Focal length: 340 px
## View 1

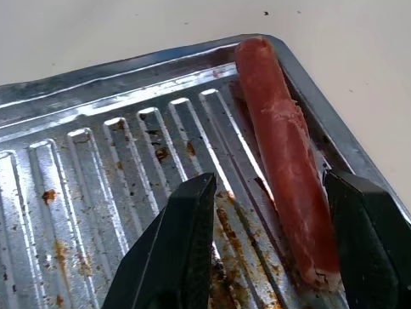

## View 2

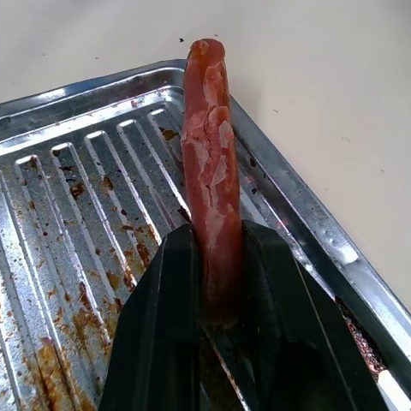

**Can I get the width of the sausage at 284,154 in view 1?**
17 mm

